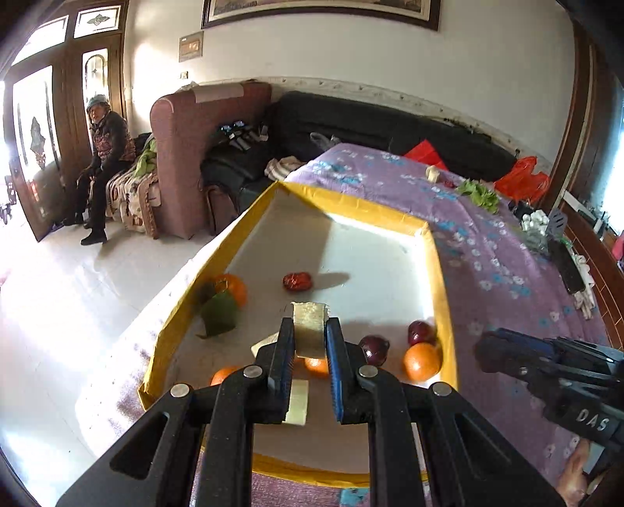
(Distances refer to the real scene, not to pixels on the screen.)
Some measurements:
The vector from the point at 328,421 to the point at 431,130 has a length of 161 centimetres.
Between the point at 442,301 and the point at 188,167, the one that comes first in depth is the point at 442,301.
In this image, the depth of the point at 371,163 is roughly 58 centimetres.
The distance between the lens and the point at 328,421 is 15 centimetres.
From the lens, the point at 344,330 is about 22 centimetres away.
Looking through the camera, the point at 431,130 is about 121 centimetres away.
